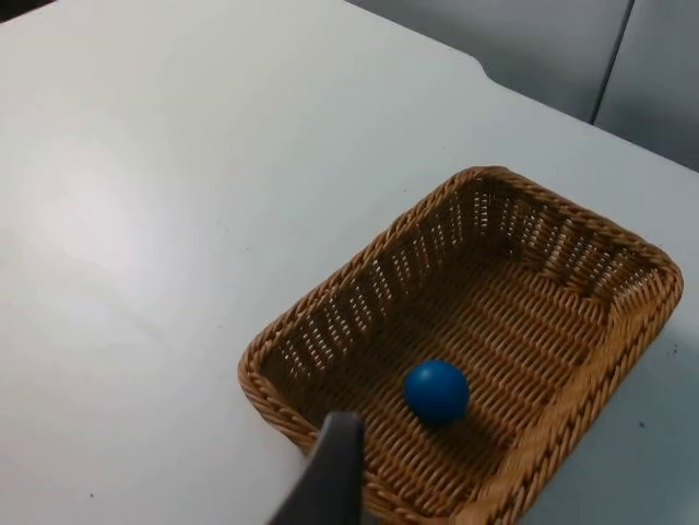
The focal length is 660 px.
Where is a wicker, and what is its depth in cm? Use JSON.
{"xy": [500, 279], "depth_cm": 54.5}
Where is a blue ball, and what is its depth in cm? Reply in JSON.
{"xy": [435, 391], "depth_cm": 43.7}
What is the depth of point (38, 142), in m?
0.624
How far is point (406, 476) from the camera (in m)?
0.437
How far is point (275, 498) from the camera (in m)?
0.431
